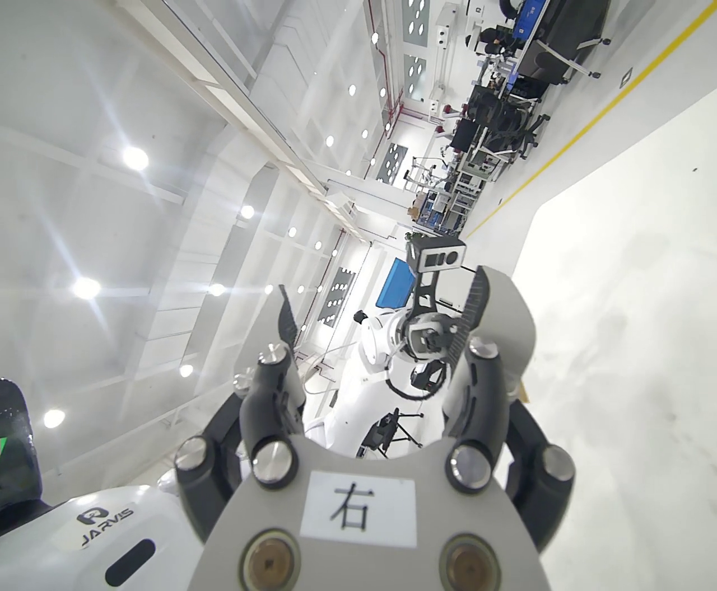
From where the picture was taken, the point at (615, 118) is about 173 centimetres away.
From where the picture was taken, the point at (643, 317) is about 25 centimetres away.
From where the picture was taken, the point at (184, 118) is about 279 centimetres away.
